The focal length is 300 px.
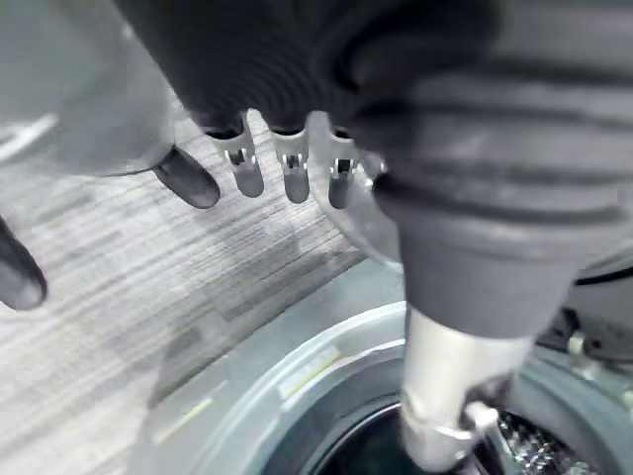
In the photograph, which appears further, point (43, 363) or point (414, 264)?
point (43, 363)

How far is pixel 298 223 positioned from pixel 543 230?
1.938ft

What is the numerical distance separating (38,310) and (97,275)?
104 mm

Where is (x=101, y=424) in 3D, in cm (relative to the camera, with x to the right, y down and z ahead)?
(-40.8, 32.7, 54.1)

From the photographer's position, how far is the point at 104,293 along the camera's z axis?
52.6cm

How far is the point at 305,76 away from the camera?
6.7cm

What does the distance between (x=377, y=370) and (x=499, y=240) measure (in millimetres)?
312

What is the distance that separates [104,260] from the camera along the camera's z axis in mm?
521

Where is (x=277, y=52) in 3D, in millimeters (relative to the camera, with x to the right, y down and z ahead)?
(-10, -40, 62)

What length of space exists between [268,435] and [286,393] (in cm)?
4.2

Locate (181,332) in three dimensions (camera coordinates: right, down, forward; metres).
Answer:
(-0.276, 0.167, 0.574)

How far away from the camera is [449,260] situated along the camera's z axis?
0.07m

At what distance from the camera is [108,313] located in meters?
0.53

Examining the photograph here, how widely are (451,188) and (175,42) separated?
0.203 ft

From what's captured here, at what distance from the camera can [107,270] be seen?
0.52 meters

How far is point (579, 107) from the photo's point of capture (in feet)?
0.14

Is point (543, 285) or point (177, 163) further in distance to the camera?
point (177, 163)

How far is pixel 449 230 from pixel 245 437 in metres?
0.33

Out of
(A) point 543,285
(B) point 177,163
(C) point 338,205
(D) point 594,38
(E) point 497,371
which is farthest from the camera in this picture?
(B) point 177,163

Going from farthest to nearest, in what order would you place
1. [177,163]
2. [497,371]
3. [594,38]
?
[177,163] → [497,371] → [594,38]

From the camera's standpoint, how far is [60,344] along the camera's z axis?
510mm

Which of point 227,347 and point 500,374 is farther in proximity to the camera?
point 227,347

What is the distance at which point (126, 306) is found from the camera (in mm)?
539
